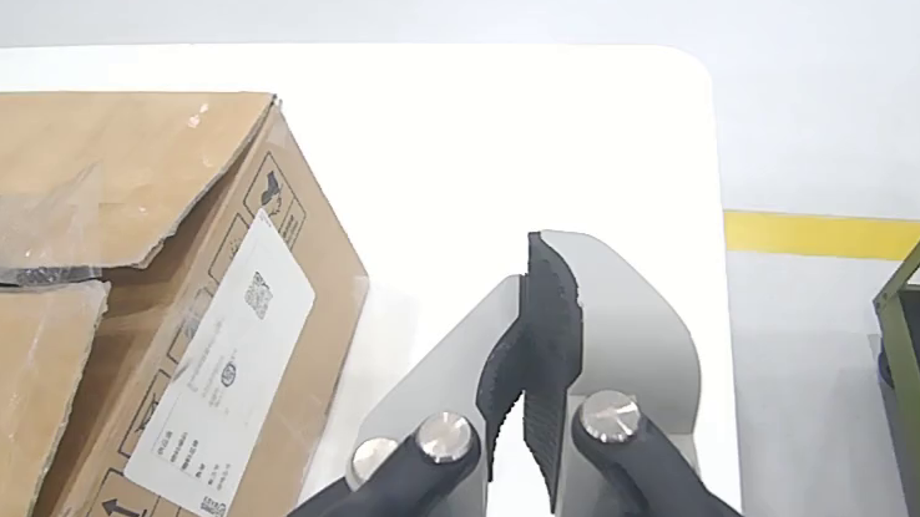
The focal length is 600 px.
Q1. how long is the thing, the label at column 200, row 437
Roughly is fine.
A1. 13 cm

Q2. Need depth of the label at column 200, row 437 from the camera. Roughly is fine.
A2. 26 cm

